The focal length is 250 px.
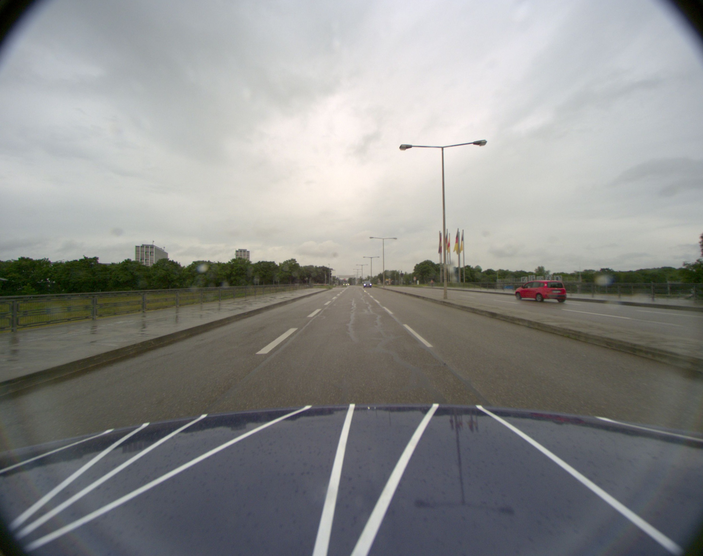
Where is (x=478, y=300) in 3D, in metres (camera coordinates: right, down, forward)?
(9.79, 1.54, 19.25)

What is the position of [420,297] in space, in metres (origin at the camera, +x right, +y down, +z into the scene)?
(5.40, 1.36, 19.81)

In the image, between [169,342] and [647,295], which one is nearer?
[169,342]

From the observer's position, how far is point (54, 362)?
5.12 meters

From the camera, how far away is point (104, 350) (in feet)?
19.6

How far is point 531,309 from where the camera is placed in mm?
13467

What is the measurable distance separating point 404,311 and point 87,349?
11697 mm

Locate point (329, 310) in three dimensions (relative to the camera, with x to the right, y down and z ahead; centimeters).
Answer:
(-137, 174, 1468)

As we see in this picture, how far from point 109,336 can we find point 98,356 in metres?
2.67

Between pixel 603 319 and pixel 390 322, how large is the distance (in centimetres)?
862

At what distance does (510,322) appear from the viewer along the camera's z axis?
8.22 metres

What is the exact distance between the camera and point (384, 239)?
51172mm

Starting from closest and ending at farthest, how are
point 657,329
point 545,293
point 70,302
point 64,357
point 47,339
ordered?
1. point 64,357
2. point 47,339
3. point 657,329
4. point 70,302
5. point 545,293

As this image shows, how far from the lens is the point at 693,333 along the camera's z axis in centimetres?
729

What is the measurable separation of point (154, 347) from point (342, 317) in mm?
6755

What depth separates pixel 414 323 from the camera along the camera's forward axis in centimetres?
943

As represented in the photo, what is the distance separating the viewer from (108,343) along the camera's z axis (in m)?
6.72

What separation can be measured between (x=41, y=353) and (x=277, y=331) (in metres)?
5.43

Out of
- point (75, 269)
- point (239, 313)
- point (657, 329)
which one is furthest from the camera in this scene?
point (75, 269)

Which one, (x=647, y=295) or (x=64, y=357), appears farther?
(x=647, y=295)

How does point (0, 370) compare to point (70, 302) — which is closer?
point (0, 370)

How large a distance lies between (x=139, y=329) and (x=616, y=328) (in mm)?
15649

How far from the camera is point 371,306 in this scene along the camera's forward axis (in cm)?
1664
